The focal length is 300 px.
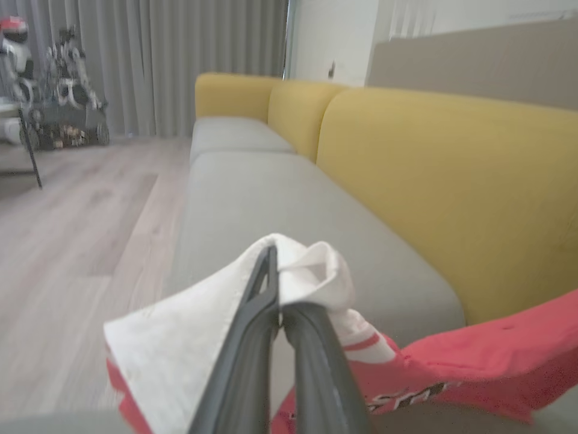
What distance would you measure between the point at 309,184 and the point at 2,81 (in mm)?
3415

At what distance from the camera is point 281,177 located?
1.060m

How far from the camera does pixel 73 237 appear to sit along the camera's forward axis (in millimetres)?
1227

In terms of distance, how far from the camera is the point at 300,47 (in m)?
2.767

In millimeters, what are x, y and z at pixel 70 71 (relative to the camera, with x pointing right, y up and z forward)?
(-1949, 1306, 2539)

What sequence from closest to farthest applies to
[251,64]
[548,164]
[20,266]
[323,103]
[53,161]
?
1. [548,164]
2. [20,266]
3. [323,103]
4. [53,161]
5. [251,64]

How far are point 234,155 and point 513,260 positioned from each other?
1.055 metres

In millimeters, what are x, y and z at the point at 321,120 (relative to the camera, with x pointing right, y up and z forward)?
(157, 476, 1475)

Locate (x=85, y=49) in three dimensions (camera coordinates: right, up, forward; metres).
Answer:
(-2.002, 1.654, 2.813)

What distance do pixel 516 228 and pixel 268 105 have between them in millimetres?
2333

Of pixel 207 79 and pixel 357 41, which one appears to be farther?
pixel 207 79

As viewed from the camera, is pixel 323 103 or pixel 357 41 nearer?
pixel 323 103

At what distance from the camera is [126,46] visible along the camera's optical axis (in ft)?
9.502

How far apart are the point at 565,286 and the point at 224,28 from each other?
350.4 cm

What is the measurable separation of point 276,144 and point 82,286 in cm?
115.5

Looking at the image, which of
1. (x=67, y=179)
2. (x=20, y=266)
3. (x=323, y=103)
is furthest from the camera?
(x=67, y=179)

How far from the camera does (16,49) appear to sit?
7.871 feet

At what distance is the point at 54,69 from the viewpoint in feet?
8.169

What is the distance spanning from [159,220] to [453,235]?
128.7cm

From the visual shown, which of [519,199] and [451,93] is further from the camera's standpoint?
[451,93]

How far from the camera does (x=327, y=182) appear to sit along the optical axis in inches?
43.27

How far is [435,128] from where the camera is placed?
742 millimetres

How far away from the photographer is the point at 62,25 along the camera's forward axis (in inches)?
105.70
